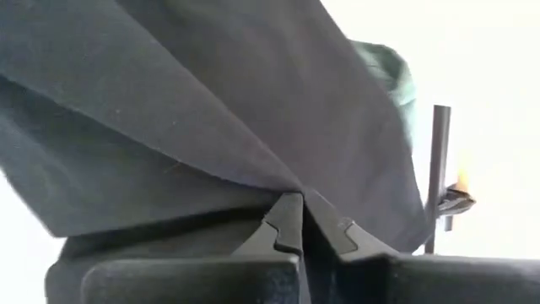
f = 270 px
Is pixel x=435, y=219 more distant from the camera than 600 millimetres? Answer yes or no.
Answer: No.
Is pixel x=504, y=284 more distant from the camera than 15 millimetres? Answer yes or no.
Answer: Yes.
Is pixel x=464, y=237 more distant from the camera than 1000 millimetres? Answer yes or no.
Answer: No.
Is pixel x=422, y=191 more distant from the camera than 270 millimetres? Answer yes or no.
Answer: Yes.
